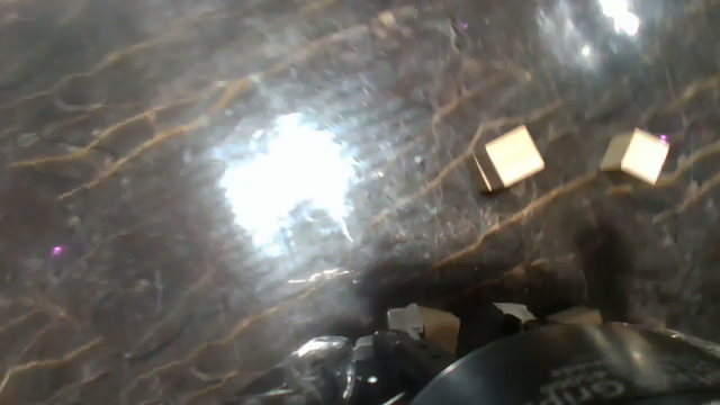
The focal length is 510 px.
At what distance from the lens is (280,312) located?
0.23m

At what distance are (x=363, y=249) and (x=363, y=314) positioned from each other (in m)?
0.03

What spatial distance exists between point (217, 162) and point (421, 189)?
9.5cm

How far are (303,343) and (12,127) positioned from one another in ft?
0.54

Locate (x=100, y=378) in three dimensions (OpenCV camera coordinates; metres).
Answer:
(-0.121, 0.079, 0.233)

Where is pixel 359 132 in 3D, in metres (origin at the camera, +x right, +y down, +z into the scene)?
(-0.004, -0.034, 0.237)

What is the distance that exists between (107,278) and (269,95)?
4.40 inches

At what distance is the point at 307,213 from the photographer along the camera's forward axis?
0.24m

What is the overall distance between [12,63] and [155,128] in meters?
0.07

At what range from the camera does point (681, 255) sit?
23.9 centimetres

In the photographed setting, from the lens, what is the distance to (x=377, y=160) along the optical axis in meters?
0.24

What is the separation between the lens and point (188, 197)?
234mm

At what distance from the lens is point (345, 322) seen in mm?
236

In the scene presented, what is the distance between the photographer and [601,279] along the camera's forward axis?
238 millimetres

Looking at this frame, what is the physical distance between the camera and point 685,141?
0.24 metres

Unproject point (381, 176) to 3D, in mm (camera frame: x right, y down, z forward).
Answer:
(7, -14, 237)

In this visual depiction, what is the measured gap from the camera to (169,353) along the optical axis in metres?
0.23

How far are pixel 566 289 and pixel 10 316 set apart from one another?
0.26 m
